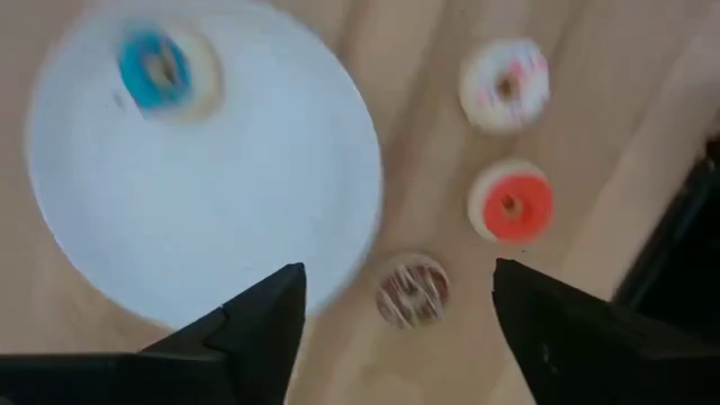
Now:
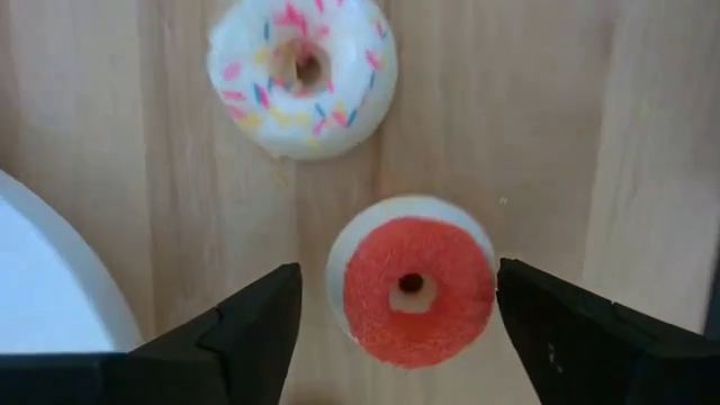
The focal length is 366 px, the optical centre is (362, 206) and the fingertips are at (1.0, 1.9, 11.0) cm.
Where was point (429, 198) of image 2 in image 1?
[533, 164]
